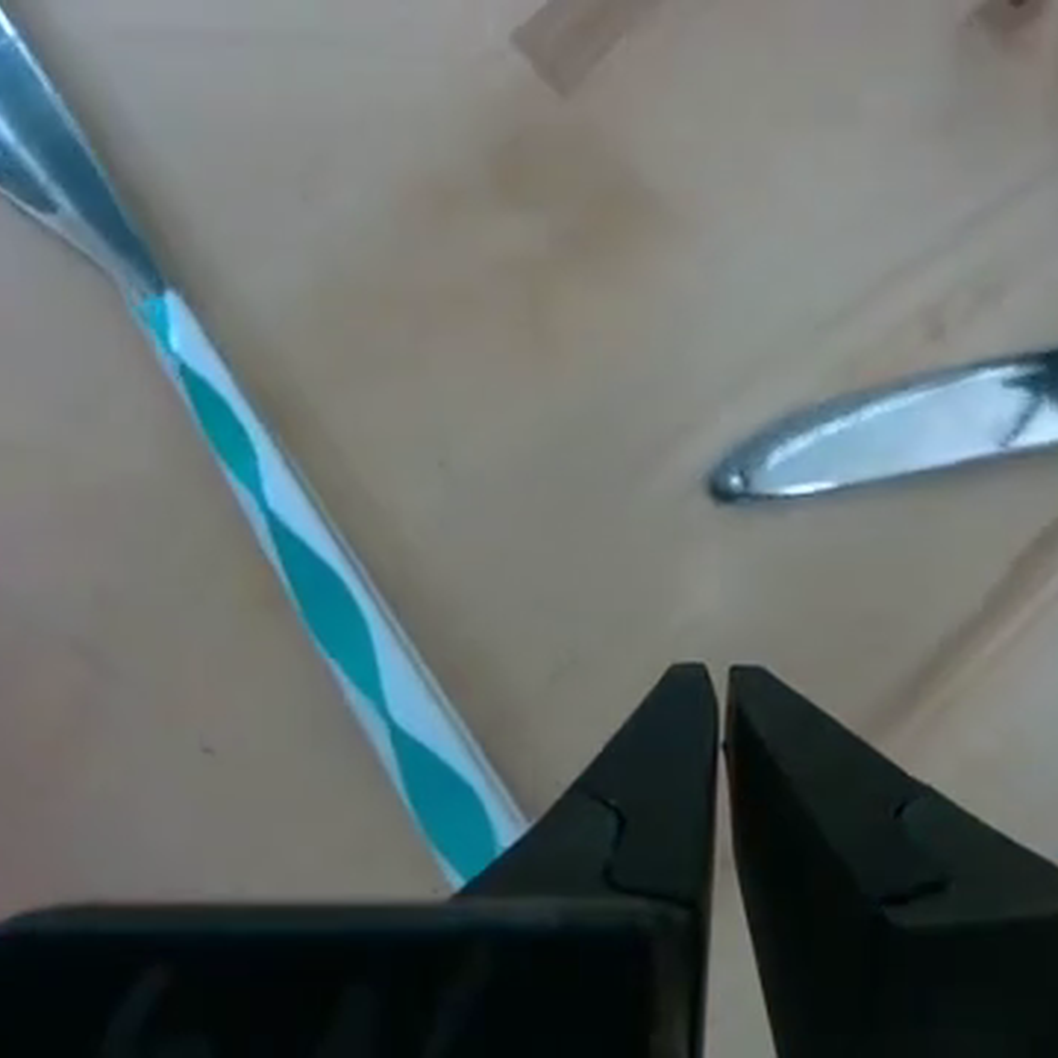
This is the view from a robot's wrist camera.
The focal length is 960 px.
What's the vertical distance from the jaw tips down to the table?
4.4 centimeters
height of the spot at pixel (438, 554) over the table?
0.0 centimeters
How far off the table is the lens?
14.9 centimeters
